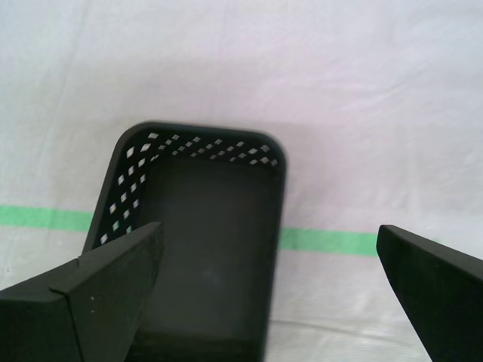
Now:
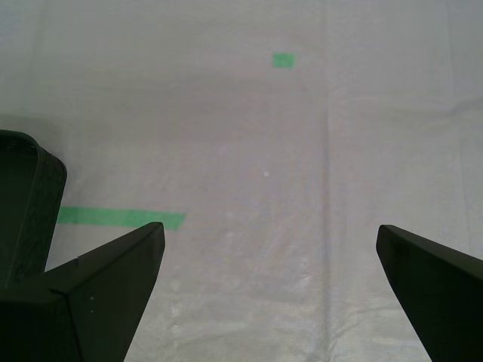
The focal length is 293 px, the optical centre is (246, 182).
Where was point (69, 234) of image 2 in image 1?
[289, 263]
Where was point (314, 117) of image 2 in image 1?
out of view
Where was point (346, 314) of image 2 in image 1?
out of view
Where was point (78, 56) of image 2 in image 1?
[276, 57]
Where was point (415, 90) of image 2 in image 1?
out of view
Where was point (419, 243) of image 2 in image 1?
on the gripper
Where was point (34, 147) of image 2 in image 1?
[260, 153]
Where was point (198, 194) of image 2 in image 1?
[449, 215]
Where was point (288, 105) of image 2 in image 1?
out of view
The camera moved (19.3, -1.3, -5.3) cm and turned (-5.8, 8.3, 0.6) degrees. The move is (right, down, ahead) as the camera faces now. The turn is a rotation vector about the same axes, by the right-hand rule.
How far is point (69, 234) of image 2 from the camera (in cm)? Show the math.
Match in image 1: (289, 263)
Lens distortion: small
Without the rotation = (289, 263) rotated by (5.8, -8.3, -0.6) degrees = (246, 231)
Disparity in x = 246 - 69 = 177 px
Pixels from centre = 246 - 246 = 0 px
Depth = (focal length × move right - pixels from centre × move ahead) / disparity = (293 × 19.3 - 0 × (-5.3)) / 177 = (5654.9 - 0) / 177 = 5654.9 / 177 = 31.9 cm
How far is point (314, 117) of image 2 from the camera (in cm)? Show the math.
Match in image 1: out of view, so can't triangulate
Depth ≈ 35.5 cm
